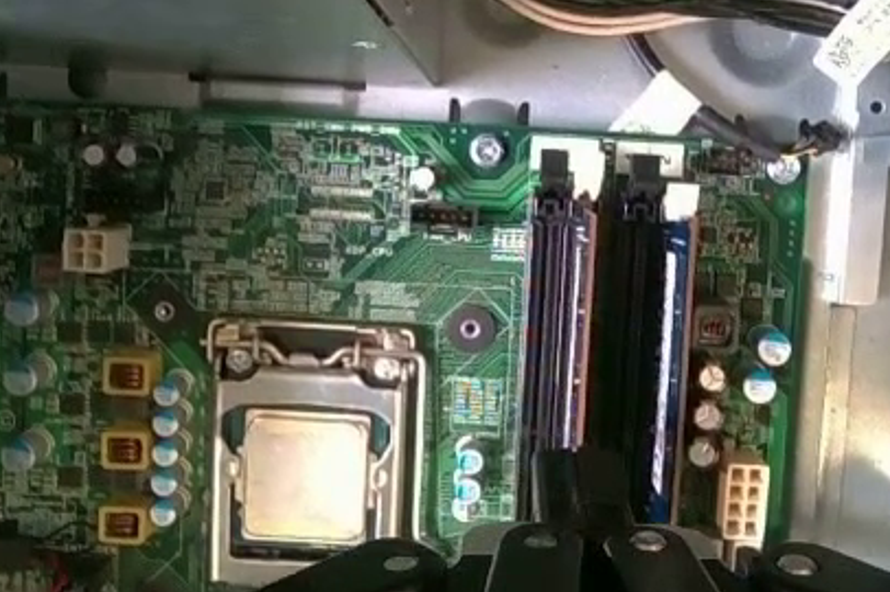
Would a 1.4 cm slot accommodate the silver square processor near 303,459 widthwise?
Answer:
No
